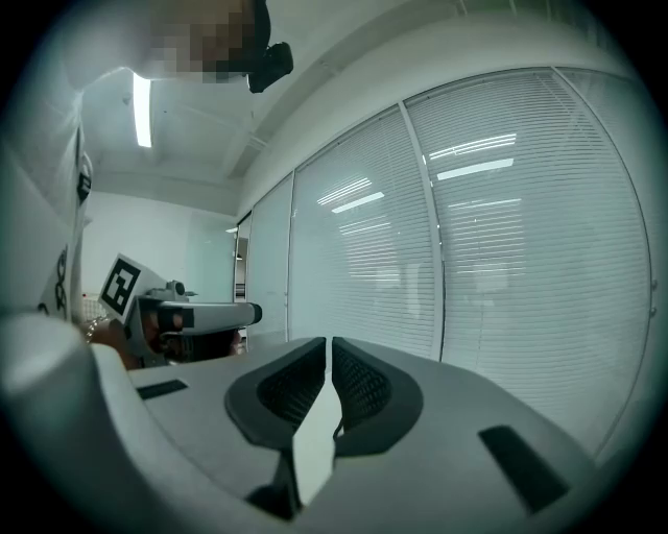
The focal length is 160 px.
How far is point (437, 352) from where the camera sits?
1.725 ft

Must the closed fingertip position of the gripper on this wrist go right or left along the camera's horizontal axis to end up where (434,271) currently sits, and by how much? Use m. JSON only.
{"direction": "right", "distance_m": 0.403}

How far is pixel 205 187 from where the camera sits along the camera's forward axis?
229.6cm

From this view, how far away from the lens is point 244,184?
255.5 cm

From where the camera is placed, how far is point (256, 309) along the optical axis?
0.166m

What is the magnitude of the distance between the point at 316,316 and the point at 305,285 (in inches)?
9.49

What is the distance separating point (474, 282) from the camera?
1.570 ft

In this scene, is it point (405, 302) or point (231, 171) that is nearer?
point (405, 302)

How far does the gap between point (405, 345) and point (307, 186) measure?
1307 mm

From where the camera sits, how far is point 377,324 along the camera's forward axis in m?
0.753

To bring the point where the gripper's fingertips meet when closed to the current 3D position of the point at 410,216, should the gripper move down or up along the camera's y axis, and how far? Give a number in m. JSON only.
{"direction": "up", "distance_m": 0.277}

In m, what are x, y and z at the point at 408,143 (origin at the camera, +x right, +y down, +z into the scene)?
(0.396, -0.647, 0.677)

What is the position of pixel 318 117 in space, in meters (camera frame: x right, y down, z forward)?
(-0.153, -1.427, 1.199)

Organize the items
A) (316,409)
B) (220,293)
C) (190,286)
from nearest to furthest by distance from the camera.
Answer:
(316,409)
(190,286)
(220,293)

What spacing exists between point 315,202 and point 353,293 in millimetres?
724

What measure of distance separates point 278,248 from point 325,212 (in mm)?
621

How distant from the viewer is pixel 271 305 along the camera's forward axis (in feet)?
4.641

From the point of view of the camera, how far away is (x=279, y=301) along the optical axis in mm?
1329

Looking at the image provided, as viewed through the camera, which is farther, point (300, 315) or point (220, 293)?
point (220, 293)

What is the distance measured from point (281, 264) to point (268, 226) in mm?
532

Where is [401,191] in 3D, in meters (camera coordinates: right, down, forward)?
(0.333, -0.365, 0.714)

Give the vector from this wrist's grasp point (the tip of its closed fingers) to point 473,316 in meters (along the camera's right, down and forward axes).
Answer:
(0.532, 0.146, 0.361)

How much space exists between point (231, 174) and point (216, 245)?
4.831 feet

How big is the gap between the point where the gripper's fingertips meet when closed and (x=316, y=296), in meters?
0.960

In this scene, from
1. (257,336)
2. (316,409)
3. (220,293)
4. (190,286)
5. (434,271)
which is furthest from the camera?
(220,293)

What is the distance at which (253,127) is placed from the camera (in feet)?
5.176

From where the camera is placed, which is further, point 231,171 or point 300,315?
point 231,171
